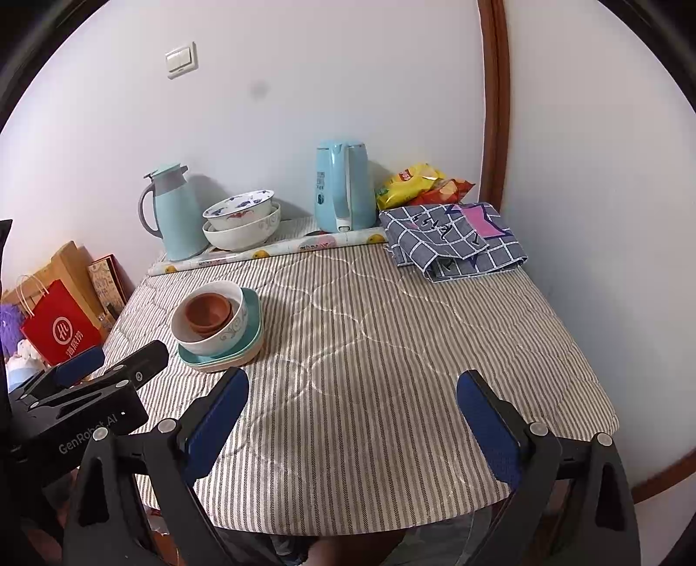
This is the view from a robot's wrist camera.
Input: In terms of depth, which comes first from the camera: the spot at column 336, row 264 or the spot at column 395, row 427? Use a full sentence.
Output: When the spot at column 336, row 264 and the spot at column 395, row 427 are compared by distance to the camera, the closer is the spot at column 395, row 427.
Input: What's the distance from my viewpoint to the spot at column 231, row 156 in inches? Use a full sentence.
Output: The estimated depth of the spot at column 231, row 156 from the camera is 22.6 in.
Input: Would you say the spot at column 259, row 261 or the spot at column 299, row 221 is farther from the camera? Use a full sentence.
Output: Comparing the spot at column 299, row 221 and the spot at column 259, row 261, the more distant object is the spot at column 299, row 221.
